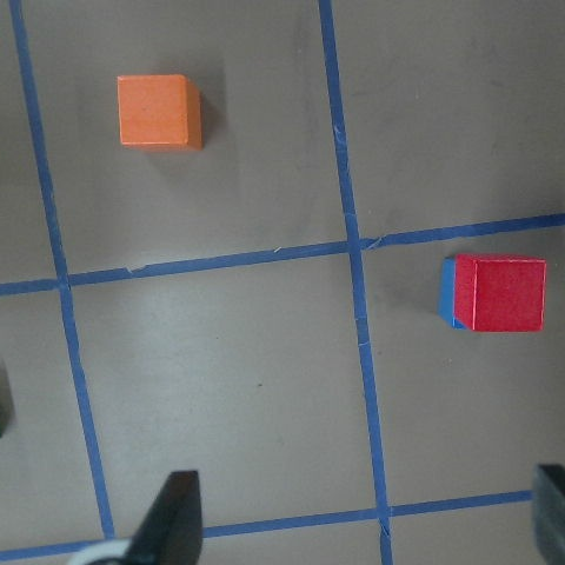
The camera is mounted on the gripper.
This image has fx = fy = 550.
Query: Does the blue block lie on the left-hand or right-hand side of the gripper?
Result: right
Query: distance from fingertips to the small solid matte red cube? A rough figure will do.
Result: 24 cm
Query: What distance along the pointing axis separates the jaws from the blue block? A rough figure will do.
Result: 28 cm
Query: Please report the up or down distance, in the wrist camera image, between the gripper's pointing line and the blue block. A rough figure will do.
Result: up: 4 cm
